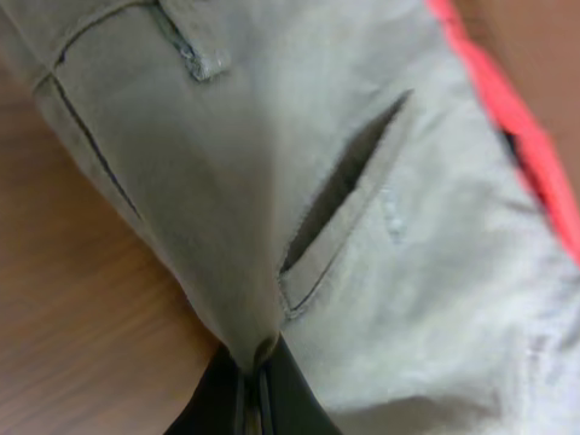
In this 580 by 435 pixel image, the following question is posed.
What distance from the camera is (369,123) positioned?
0.27 metres

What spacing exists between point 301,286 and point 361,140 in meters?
0.11

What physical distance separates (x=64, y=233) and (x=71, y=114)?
0.06m

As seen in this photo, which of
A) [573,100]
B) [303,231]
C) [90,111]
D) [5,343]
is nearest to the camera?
[5,343]

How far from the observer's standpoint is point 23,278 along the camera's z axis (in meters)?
0.16

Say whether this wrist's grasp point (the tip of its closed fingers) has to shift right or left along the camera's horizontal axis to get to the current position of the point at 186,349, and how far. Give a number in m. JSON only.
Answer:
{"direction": "left", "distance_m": 0.041}

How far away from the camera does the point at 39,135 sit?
16.8 centimetres

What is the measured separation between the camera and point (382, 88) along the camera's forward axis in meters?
0.28

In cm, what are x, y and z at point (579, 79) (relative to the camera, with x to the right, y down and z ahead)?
(23.0, -11.1, 33.6)

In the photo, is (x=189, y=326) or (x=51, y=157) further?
(x=189, y=326)

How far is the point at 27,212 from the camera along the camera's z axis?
161 mm

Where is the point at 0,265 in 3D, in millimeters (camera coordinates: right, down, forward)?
(-122, 20, 153)

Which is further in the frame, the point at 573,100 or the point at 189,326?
the point at 573,100

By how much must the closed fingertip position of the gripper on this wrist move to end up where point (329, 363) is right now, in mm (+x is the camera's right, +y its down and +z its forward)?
(31, 46, 126)

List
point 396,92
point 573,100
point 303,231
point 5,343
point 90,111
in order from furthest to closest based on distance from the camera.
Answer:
point 573,100 → point 396,92 → point 303,231 → point 90,111 → point 5,343

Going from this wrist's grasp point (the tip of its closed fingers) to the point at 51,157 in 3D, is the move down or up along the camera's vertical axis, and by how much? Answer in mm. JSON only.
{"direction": "up", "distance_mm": 62}

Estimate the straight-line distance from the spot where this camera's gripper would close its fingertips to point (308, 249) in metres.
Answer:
0.14

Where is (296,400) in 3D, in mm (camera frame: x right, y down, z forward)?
(1, 30, 65)

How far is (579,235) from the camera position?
1.163 feet

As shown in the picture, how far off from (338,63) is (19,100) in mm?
190

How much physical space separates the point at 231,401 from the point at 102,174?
5.78 inches

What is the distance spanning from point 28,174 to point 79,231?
33 mm

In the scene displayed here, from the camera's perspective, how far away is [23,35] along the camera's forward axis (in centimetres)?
16.8

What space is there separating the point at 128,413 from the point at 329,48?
0.792 feet

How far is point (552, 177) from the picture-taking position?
0.34 metres

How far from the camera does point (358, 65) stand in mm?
272
